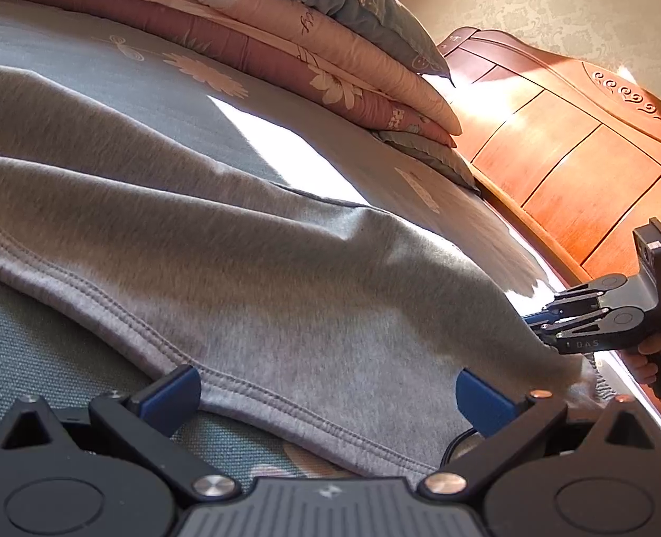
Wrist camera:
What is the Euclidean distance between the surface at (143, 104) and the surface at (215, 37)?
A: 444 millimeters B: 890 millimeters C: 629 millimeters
A
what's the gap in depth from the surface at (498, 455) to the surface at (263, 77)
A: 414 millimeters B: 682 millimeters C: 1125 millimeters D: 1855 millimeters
B
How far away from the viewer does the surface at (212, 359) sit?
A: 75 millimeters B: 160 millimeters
B
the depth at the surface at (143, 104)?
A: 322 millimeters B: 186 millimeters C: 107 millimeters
A
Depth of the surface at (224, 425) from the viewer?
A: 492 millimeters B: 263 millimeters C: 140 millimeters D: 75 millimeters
C
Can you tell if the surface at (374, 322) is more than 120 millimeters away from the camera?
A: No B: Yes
B
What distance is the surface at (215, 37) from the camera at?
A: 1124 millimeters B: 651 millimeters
B
